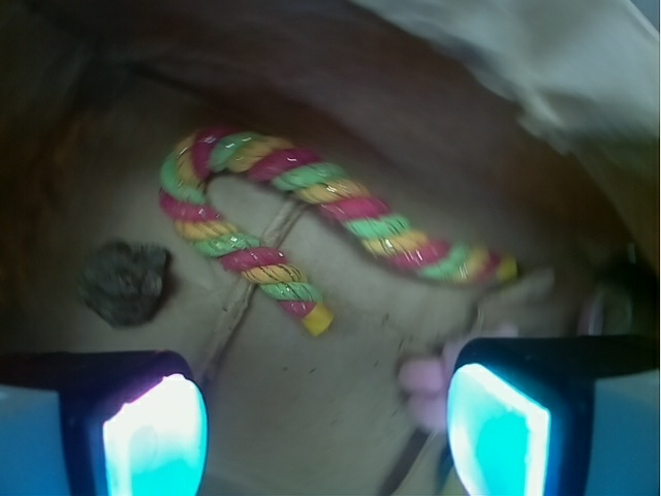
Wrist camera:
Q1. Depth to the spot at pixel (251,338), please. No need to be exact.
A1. 6 inches

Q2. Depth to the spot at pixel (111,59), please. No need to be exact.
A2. 6 inches

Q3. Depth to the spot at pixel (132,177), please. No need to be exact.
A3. 6 inches

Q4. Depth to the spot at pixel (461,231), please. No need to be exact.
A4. 6 inches

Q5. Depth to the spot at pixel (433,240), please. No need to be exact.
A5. 5 inches

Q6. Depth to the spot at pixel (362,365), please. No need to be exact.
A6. 6 inches

